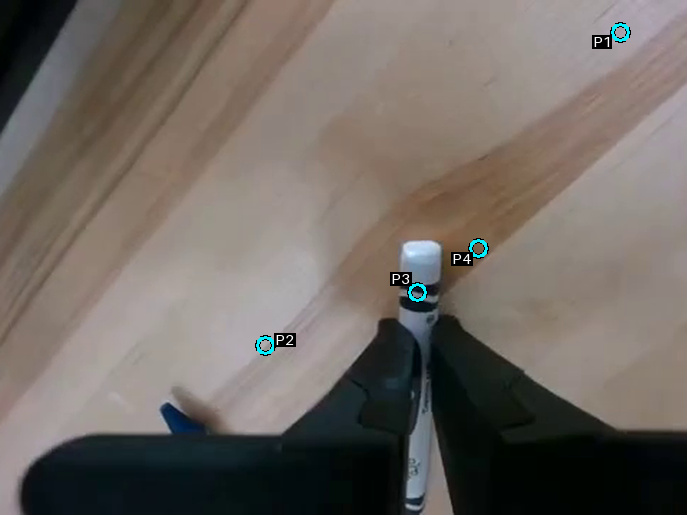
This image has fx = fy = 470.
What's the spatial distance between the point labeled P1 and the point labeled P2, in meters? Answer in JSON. {"estimate_m": 0.095}
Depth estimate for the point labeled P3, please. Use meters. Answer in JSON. {"estimate_m": 0.096}
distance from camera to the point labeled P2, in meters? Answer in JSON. {"estimate_m": 0.110}
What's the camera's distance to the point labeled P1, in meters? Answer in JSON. {"estimate_m": 0.076}
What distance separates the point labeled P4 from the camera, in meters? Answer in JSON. {"estimate_m": 0.094}
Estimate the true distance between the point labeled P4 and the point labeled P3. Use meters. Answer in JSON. {"estimate_m": 0.016}
